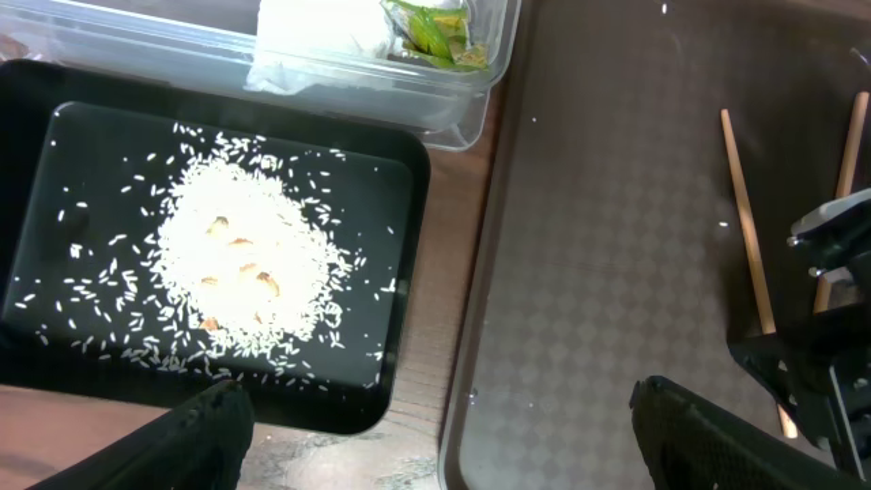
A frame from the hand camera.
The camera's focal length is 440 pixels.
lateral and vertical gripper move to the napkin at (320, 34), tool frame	Left: 3.2 inches, up: 2.7 inches
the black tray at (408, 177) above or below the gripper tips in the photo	Above
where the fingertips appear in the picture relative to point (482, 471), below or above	Above
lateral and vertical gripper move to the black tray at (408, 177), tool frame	Left: 0.8 inches, down: 0.9 inches
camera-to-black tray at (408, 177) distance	12.3 inches
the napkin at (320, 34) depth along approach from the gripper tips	10.3 inches
